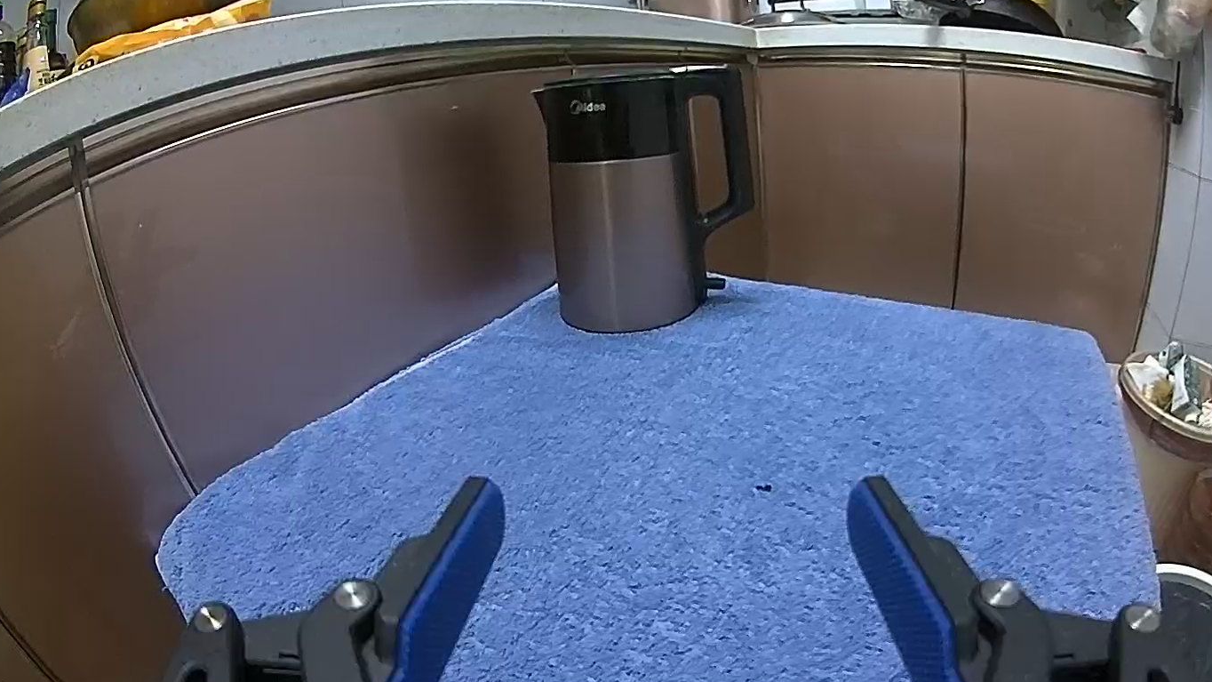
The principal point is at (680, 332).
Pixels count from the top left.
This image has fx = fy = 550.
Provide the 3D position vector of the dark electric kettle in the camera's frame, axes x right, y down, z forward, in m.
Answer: (-0.044, -0.100, 0.487)
